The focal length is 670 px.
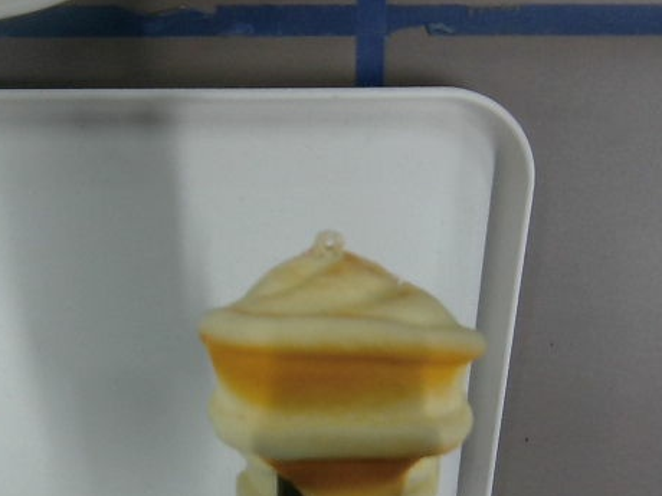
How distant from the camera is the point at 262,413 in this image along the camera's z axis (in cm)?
13.4

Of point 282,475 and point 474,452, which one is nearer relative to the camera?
point 282,475

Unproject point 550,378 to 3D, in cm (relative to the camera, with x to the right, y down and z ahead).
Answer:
(9.1, 5.5, 28.5)

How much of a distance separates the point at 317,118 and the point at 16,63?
0.343 feet

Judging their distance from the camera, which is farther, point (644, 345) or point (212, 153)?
point (644, 345)

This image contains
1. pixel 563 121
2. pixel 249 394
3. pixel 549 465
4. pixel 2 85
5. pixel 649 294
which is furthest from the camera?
pixel 549 465

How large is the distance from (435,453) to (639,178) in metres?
0.17

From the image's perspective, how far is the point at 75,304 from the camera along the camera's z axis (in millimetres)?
254

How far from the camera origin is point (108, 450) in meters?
0.28

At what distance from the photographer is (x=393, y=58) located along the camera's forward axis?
0.774 feet

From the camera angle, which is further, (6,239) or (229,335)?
(6,239)

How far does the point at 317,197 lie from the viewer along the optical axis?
0.25 m

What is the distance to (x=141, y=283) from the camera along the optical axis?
25.4cm

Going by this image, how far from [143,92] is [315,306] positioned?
121mm

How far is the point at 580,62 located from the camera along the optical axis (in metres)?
0.24

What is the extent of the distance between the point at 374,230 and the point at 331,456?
0.434 ft

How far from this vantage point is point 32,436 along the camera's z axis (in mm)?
272

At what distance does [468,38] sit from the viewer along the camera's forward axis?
23.6 cm

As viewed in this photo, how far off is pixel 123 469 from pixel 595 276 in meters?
0.21

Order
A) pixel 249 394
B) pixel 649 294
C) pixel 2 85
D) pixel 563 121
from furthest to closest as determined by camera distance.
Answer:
pixel 649 294
pixel 563 121
pixel 2 85
pixel 249 394

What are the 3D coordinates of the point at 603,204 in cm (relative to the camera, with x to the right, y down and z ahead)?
(10.2, -1.6, 26.1)

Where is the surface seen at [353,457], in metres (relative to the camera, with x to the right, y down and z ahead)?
(0.004, 0.042, 0.134)
